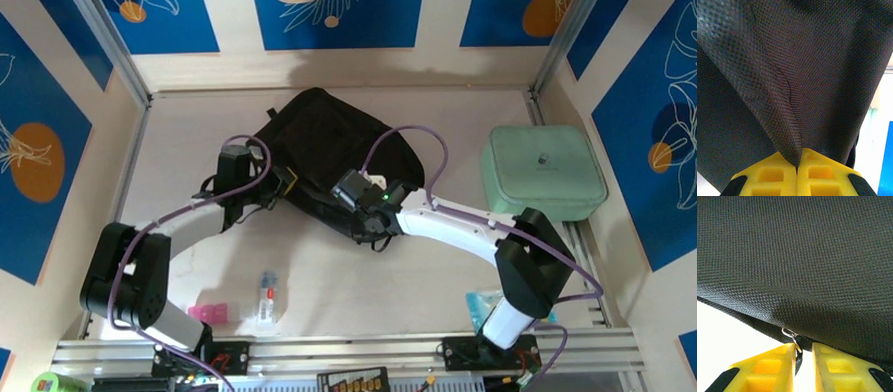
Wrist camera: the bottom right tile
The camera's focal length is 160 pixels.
**Tell me how much farther the gripper must advance to line up with the backpack seen at x=815, y=257.**
1.0 cm

**Exercise: find the lateral displacement from the fingertips to the backpack seen at x=815, y=257.**
0.5 cm right

**how far is the backpack seen at x=815, y=257 off the gripper line vertically in the hand cam
Options: 5.3 cm down | 5.3 cm up**
5.3 cm up

